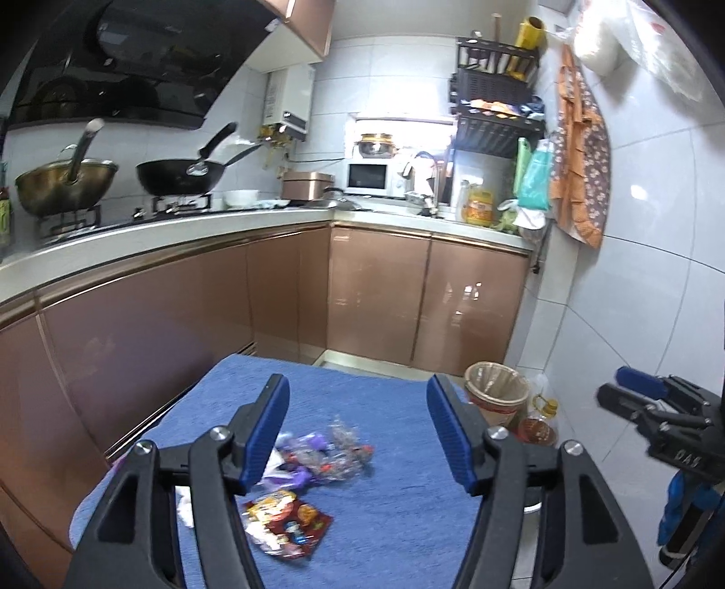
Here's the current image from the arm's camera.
1. how much deeper in the frame is the blue towel at [399, 508] than the red snack wrapper at [288, 528]
(in cm) Roughly is fine. Don't use digits.
Seven centimetres.
2. how much deeper in the frame is point [506, 161] than point [189, 154]
(in cm) Roughly is fine. Don't use digits.
Forty-three centimetres.
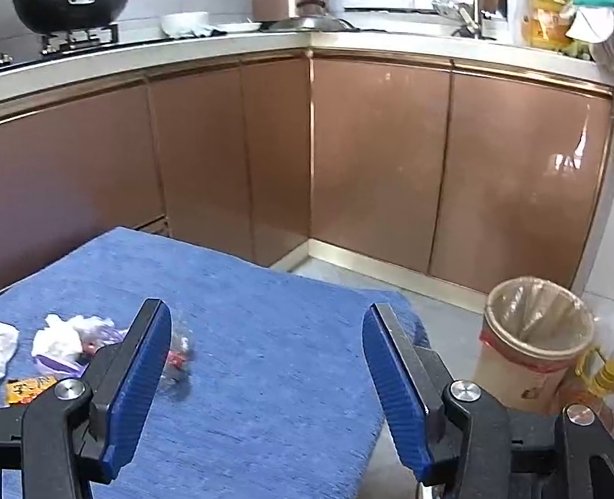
3. how much deeper in the frame is the wok at [73, 7] than the oil bottle at [600, 383]
(in cm) Roughly is fine. Don't use digits.
Thirteen centimetres.
4. how much deeper in the frame is point [486, 127] than point [17, 90]
(in cm) Roughly is fine. Don't use digits.
Forty-seven centimetres.
